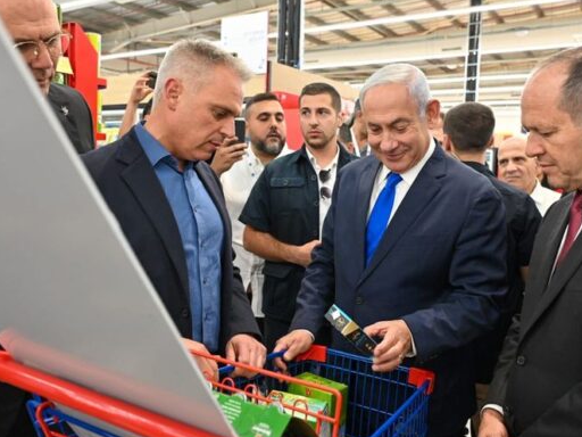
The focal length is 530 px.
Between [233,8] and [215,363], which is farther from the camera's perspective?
[233,8]

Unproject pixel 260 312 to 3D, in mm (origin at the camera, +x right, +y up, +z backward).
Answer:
(-183, -572, -3264)

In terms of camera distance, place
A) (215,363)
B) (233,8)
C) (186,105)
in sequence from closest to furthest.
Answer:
(215,363) < (186,105) < (233,8)

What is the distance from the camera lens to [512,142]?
340 cm

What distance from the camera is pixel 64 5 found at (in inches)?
373

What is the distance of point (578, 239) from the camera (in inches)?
54.8

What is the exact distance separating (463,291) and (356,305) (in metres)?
0.36

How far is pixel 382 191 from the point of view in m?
1.90

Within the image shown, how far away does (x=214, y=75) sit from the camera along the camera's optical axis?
62.6 inches

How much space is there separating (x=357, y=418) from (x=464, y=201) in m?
0.77

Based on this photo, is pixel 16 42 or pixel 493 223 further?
pixel 493 223

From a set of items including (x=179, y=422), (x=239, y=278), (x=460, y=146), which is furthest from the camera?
(x=460, y=146)

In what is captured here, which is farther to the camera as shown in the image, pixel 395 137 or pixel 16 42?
pixel 395 137

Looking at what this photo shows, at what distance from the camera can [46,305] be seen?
577mm

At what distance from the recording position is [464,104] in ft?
9.29

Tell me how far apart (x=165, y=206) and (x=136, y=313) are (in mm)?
1047

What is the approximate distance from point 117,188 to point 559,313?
4.02 feet

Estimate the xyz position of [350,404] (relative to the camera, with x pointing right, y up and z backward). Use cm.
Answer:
(18, -56, -161)

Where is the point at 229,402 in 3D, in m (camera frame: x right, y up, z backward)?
(-0.10, -0.30, -0.88)

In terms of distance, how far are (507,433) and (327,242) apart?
90 centimetres

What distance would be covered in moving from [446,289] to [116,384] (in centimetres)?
140

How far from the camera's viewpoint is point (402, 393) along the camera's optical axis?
1.61m

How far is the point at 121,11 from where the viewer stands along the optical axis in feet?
44.5
